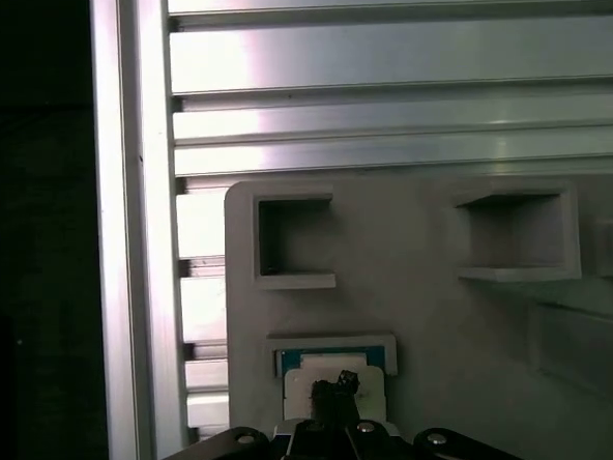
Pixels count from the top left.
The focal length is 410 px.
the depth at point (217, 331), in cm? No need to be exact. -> approx. 19 cm
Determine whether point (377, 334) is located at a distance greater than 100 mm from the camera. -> yes
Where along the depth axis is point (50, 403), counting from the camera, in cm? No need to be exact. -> approx. 100 cm
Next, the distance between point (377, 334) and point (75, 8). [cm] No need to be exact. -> approx. 121 cm
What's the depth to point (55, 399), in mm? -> approx. 1002 mm
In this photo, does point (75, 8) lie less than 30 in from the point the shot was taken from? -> no
